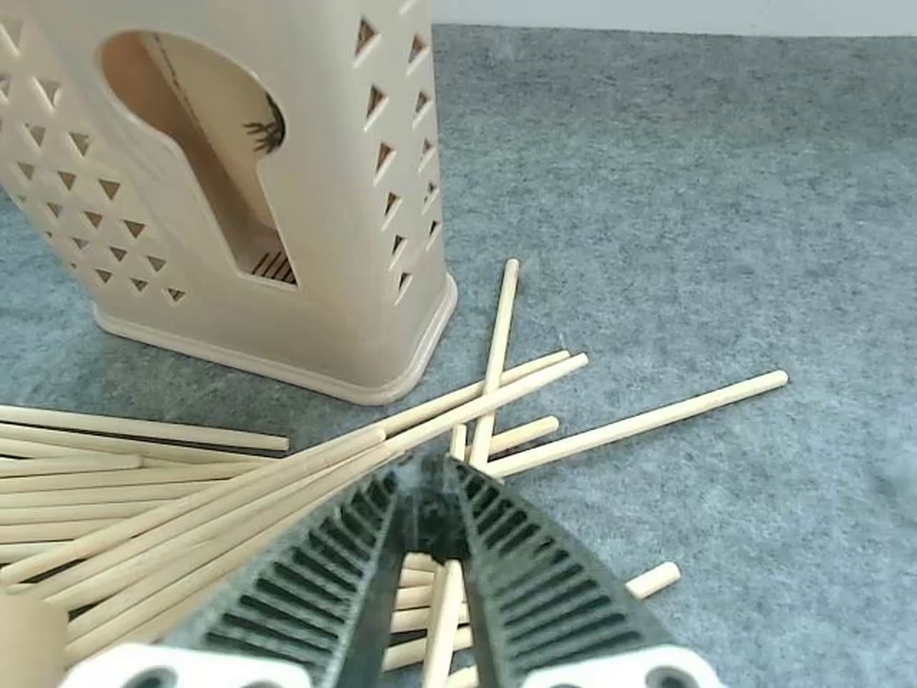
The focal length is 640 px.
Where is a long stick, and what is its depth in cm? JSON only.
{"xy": [10, 414], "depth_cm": 23.1}
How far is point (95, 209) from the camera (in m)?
0.20
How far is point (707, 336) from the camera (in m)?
0.25
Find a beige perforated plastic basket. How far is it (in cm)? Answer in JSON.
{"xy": [325, 297], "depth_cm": 19.7}
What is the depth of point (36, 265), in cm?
28.7
